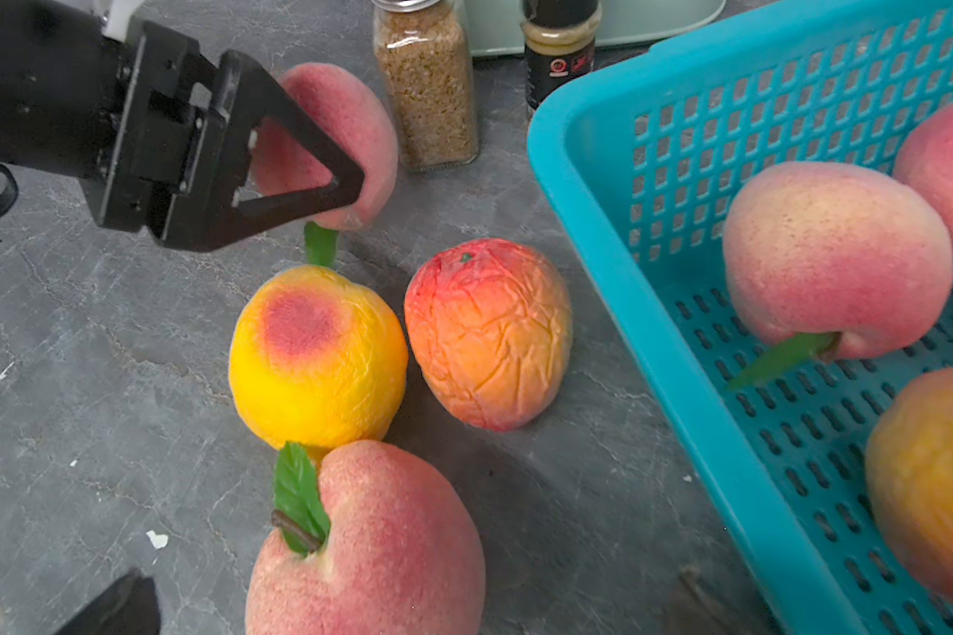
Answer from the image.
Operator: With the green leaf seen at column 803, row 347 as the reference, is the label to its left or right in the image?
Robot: left
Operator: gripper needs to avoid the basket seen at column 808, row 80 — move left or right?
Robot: left
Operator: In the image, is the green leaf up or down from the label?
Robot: down
